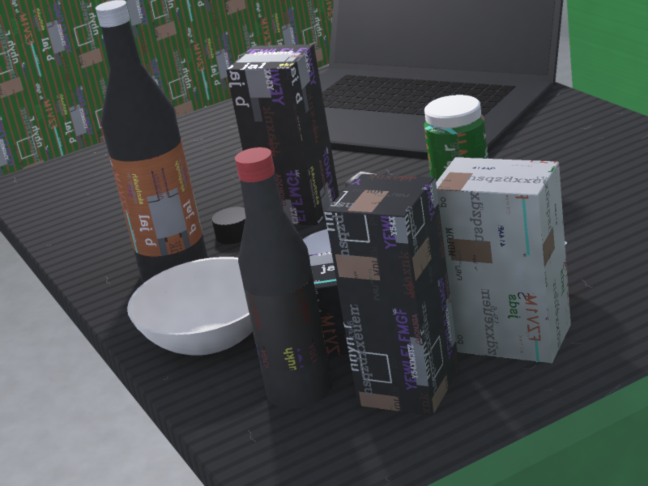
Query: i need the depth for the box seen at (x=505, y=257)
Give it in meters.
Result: Close to 1.05 metres.
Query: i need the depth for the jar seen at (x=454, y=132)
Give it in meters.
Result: Close to 1.35 metres.
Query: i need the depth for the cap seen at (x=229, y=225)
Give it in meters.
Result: Close to 1.37 metres.
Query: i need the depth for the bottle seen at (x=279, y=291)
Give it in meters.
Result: Close to 1.03 metres.
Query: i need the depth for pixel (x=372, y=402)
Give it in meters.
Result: Close to 1.06 metres.
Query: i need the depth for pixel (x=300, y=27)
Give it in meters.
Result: Close to 4.49 metres.
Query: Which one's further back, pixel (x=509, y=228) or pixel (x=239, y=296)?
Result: Pixel (x=239, y=296) is farther.
